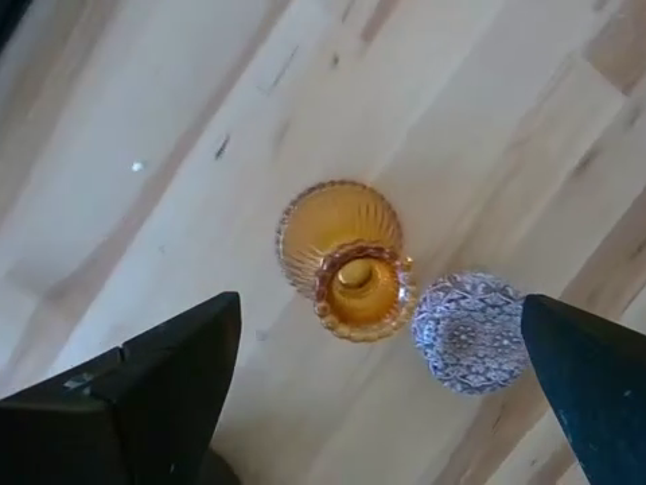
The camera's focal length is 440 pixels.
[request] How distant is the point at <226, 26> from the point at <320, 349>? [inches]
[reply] 7.1 inches
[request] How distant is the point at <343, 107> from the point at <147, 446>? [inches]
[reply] 7.7 inches
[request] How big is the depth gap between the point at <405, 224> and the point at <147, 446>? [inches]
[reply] 7.0 inches
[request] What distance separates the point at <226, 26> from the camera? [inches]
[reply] 8.7 inches
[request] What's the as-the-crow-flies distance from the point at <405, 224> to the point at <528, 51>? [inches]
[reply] 4.5 inches
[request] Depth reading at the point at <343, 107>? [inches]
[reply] 9.1 inches
